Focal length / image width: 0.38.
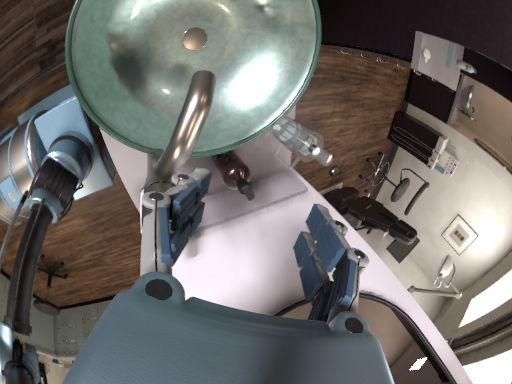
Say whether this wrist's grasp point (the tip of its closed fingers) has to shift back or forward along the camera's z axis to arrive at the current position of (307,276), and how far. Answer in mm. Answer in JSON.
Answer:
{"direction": "back", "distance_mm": 24}

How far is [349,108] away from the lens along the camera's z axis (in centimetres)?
181.9

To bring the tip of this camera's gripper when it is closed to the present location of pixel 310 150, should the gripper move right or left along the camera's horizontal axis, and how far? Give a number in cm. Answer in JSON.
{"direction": "right", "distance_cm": 13.7}

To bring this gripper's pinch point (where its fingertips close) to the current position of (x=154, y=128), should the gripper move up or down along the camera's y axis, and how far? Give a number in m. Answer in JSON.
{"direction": "up", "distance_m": 0.146}

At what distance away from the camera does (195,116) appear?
0.635 feet

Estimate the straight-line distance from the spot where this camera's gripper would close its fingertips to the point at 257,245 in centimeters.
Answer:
37.5

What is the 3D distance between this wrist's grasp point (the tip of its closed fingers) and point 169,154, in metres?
0.14

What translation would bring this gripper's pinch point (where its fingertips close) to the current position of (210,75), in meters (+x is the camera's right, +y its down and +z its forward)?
(-0.054, -0.161, 0.052)

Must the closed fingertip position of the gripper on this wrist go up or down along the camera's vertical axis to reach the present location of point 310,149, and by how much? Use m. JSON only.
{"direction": "up", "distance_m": 0.129}

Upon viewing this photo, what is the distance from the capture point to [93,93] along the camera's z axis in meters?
0.22

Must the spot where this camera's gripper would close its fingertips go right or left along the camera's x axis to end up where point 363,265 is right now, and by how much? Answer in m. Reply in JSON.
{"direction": "right", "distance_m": 0.058}

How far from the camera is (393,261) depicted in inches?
112.87

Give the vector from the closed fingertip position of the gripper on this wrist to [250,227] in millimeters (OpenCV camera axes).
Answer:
(-15, 78, 401)

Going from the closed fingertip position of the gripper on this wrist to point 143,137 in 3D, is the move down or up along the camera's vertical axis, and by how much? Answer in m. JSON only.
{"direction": "up", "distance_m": 0.123}

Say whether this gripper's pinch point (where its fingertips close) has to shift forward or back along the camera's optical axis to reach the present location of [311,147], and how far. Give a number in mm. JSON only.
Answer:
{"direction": "forward", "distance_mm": 319}

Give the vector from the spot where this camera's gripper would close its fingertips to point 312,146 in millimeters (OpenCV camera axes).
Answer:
(142, -136, 318)

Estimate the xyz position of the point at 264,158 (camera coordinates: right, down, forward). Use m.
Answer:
(0.028, -0.109, 0.631)

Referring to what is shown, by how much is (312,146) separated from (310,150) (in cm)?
1.1
